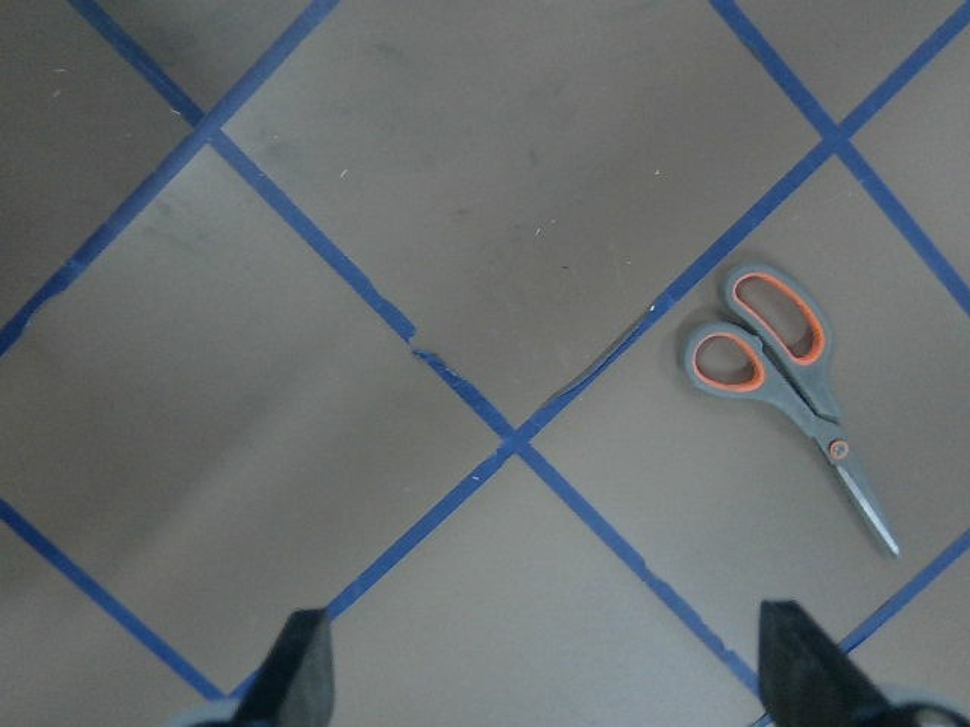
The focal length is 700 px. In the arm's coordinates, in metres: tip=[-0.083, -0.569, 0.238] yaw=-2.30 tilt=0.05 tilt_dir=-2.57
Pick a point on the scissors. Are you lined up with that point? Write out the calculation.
Scissors: pixel (805, 396)
Spot straight below the gripper: (494, 419)
Error right in the picture ≈ 0.175 m
Error up in the picture ≈ 0.010 m
Picture right, in the arm's axes = (cos(yaw), sin(yaw)) = (cos(-2.30), sin(-2.30)) = (-0.666, -0.746)
Picture up, in the arm's axes = (-sin(yaw), cos(yaw)) = (0.746, -0.666)
Move = error right · picture right + error up · picture up = 0.175 · (-0.666, -0.746) + 0.010 · (0.746, -0.666) = (-0.109, -0.137) m
New position = tip + move = (-0.083, -0.569) + (-0.109, -0.137) = (-0.192, -0.706) m
Length of the move = √((-0.109)² + (-0.137)²) = 0.175 m
Lined up (within 0.02 m)? 0.175 ≥ 0.02, so no
